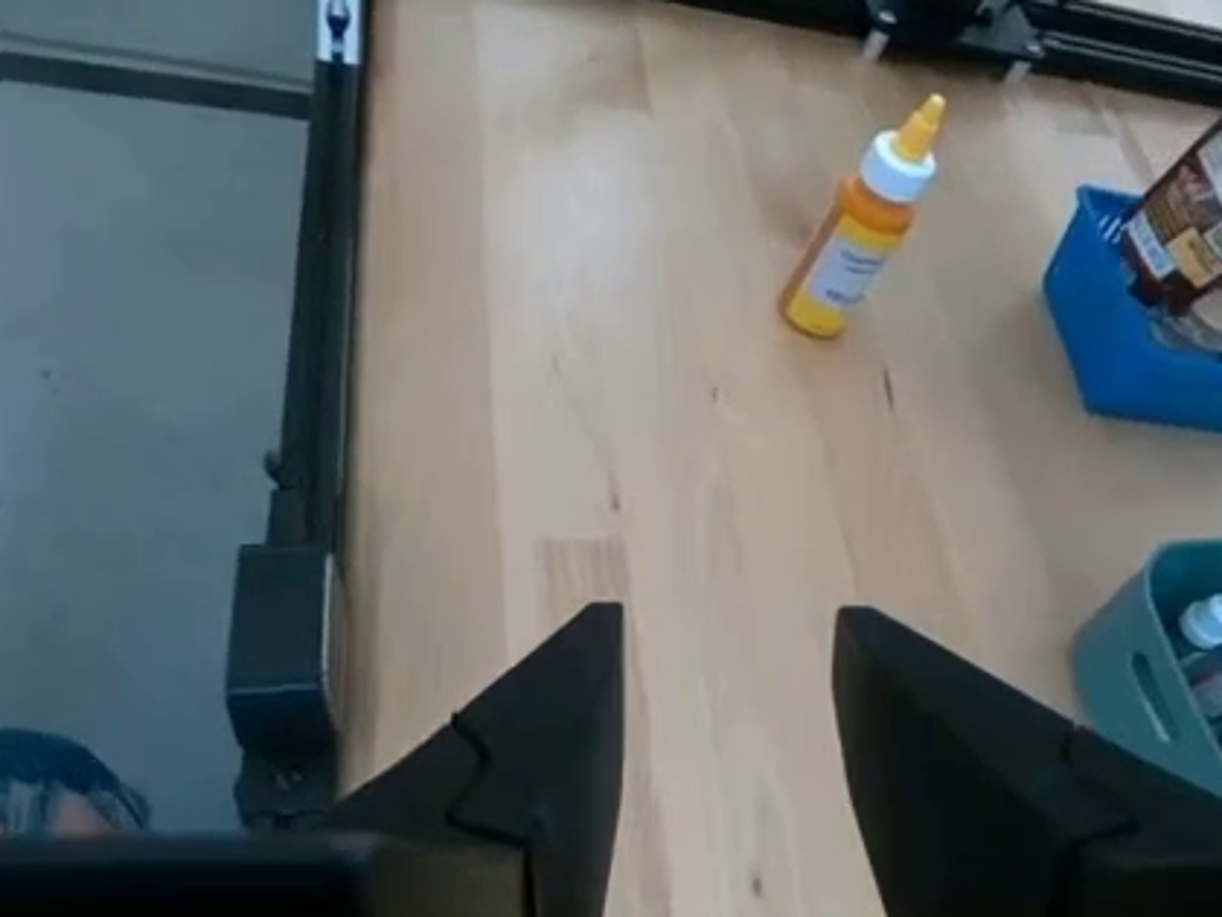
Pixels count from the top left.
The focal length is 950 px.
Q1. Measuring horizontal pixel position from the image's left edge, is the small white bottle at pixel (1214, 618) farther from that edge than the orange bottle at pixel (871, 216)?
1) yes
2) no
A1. 1)

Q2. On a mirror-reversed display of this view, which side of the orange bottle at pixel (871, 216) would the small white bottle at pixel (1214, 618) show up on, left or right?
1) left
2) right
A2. 1)

